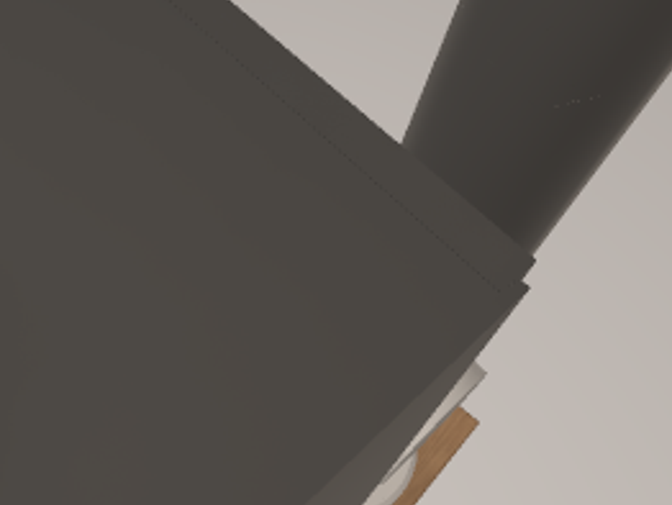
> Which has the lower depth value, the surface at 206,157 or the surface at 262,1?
surface at 206,157
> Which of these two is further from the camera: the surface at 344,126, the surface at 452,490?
surface at 452,490
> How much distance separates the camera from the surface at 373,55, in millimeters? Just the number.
1697
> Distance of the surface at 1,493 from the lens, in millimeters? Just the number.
207
